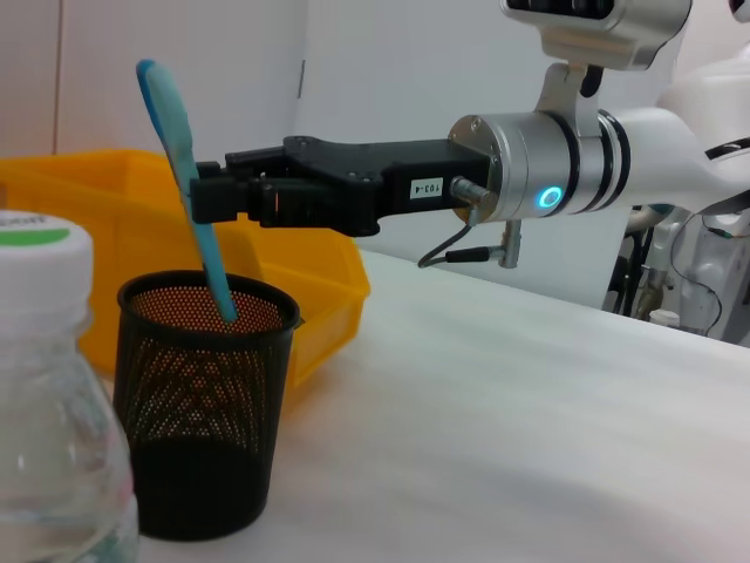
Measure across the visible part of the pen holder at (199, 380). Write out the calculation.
Actual span ≈ 12.1 cm
Opposite edges: (197, 540), (209, 291)
Apparent span = √((209 - 197)² + (540 - 291)²) = 249 px
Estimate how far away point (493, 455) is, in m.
0.452
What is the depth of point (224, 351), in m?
0.301
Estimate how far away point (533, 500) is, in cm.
41.1
